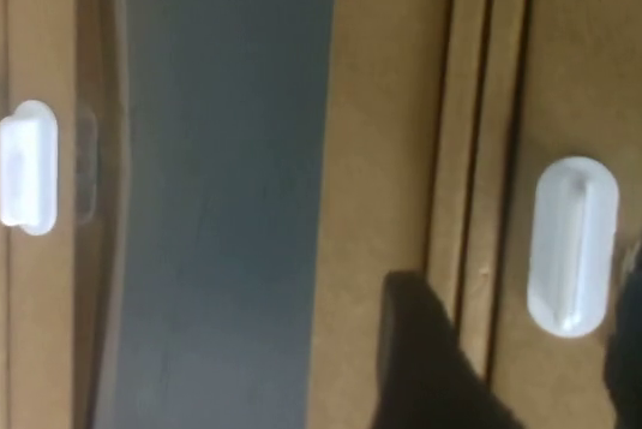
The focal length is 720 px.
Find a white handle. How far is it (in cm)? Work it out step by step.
Location: (570, 243)
Endpoints: (563, 337), (581, 156)
Span in pixels = sqrt((581 - 563)^2 + (337 - 156)^2) = 182 px
True span: about 3.9 cm
Depth = focal length * true span / span in pixels = 720 * 3.9 / 182 = 15.4 cm
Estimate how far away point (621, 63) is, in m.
0.145
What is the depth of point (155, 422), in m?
0.216
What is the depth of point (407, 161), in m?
0.166
